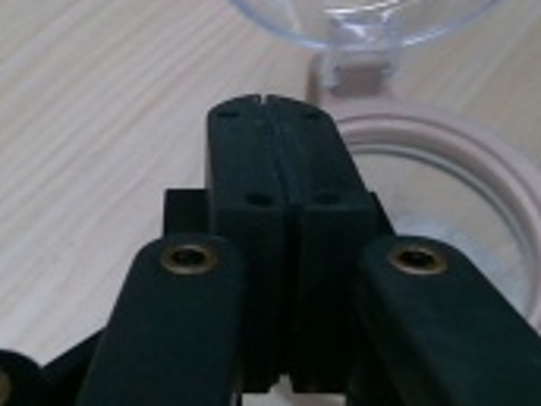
Is distance camera to the surface at (529, 313) smaller than 8 cm? Answer yes or no.
=> No
Which one is deeper in the image, the surface at (454, 341) or the surface at (394, 140)?
=> The surface at (394, 140) lies farther out.
What's the camera depth reading for the surface at (319, 253)? [centimeters] Roughly is fine.
=> It's roughly 8 cm from the lens.
What's the length of the vector from the surface at (319, 253) to the surface at (529, 313)? [centimeters] Roughly is fine.
=> Around 8 cm.
Depth estimate for the surface at (294, 247), please. [centimeters] Roughly is fine.
=> 9 cm, roughly.
Please tell me the depth of the surface at (190, 42) as seen from the camera. [centimeters] Roughly is fine.
=> The camera is 31 cm from the surface at (190, 42).
How far is the surface at (504, 36) from me, looking through this camera? [centimeters] Roughly is fine.
=> About 32 cm.
